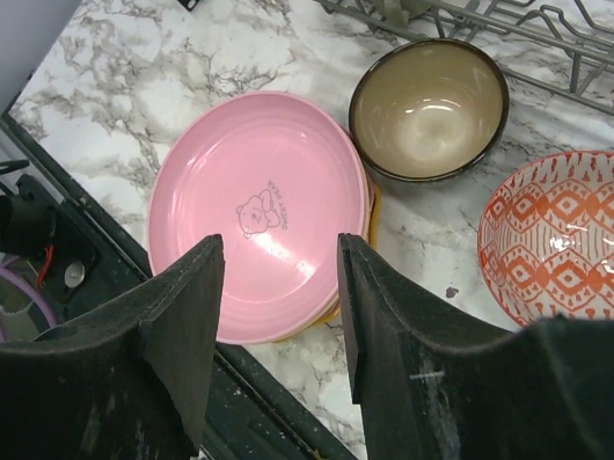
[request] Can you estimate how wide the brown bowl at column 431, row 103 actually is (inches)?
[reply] 4.4 inches.
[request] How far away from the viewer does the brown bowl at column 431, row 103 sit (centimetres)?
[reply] 37.0 centimetres.
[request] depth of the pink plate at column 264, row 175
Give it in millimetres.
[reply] 380 millimetres.
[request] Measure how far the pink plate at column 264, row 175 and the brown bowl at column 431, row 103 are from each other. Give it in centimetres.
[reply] 14.9 centimetres.
